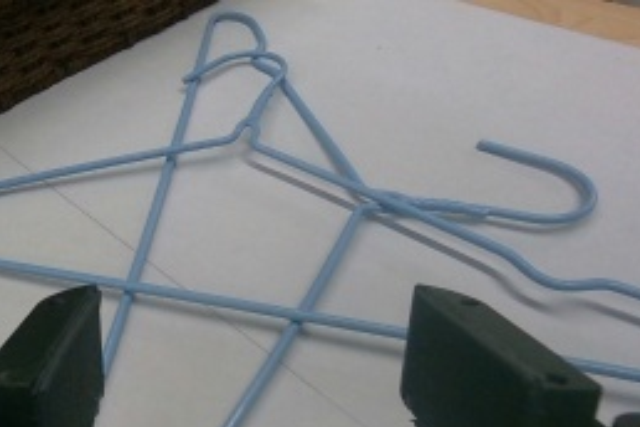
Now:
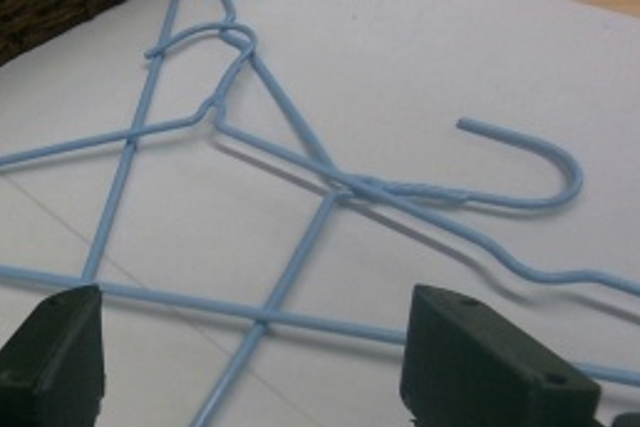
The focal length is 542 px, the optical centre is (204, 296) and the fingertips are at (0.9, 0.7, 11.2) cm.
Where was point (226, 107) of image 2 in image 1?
[260, 128]
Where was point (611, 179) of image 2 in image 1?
[624, 197]
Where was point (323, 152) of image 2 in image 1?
[351, 170]
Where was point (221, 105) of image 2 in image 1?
[255, 125]
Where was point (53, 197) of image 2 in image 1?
[99, 207]
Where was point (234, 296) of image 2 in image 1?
[269, 298]
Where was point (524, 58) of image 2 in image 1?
[540, 86]
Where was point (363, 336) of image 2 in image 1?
[392, 335]
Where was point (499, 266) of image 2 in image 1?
[519, 275]
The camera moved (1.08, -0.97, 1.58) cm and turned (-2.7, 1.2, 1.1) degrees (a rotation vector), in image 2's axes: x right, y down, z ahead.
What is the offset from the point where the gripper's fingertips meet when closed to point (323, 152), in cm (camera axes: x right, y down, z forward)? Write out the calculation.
Same point in image 1: (351, 170)
Lens distortion: small
Without the rotation = (351, 170) rotated by (2.7, -1.2, -1.1) degrees = (338, 141)
Disparity in x = 338 − 323 = 15 px
Pixels from centre = 338 − 204 = 134 px
Depth = (focal length × move right − pixels from centre × move ahead) / disparity = (542 × 1.08 − 134 × 1.58) / 15 = (585.36 − 211.72) / 15 = 373.64 / 15 = 24.9 cm
Right of the camera = (x − centre x) × depth / focal length = (323 − 204) × 24.9 / 542 = 5.5 cm
Down from the camera = (y − centre y) × depth / focal length = (152 − 296) × 24.9 / 542 = -6.6 cm
From the fingertips = (right, down, depth) − fingertips = (5.5, -6.6, 24.9) − (0.9, 0.7, 11.2) = (4.6, -7.3, 13.7) cm
If I closed now, would that point be between the fingertips? no
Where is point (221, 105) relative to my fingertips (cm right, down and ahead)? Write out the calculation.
Same point in image 1: (255, 125)
Lens distortion: small
Without the rotation = (255, 125) rotated by (2.7, -1.2, -1.1) degrees = (241, 96)
Disparity in x = 241 − 221 = 20 px
Pixels from centre = 241 − 204 = 37 px
Depth = (focal length × move right − pixels from centre × move ahead) / disparity = (542 × 1.08 − 37 × 1.58) / 20 = (585.36 − 58.46) / 20 = 526.9 / 20 = 26.3 cm
Right of the camera = (x − centre x) × depth / focal length = (221 − 204) × 26.3 / 542 = 0.8 cm
Down from the camera = (y − centre y) × depth / focal length = (105 − 296) × 26.3 / 542 = -9.3 cm
From the fingertips = (right, down, depth) − fingertips = (0.8, -9.3, 26.3) − (0.9, 0.7, 11.2) = (-0.1, -10.0, 15.1) cm
If I closed now, would that point be between the fingertips? no
